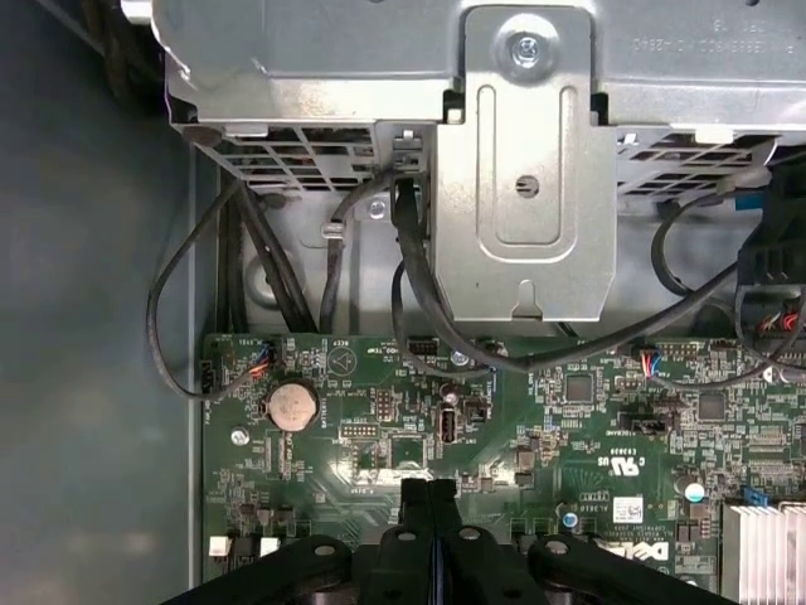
If a text caption were centered exactly between the coin battery at pixel (290,405) and the grey drive cage, on which side of the caption would the grey drive cage be: left or right?
(A) right
(B) left
A

Viewed from the camera, which direction does the grey drive cage move if it trades places with the coin battery at pixel (290,405): left or right?
(A) left
(B) right
A

Measuring distance in pixels from the image's bottom edge, which of the grey drive cage or the coin battery at pixel (290,405) is closer?
(A) the grey drive cage
(B) the coin battery
B

Applying a synthetic depth-of-field filter focused right near the lens, which would lose less detail, the grey drive cage or the coin battery at pixel (290,405)?
(A) the grey drive cage
(B) the coin battery
A

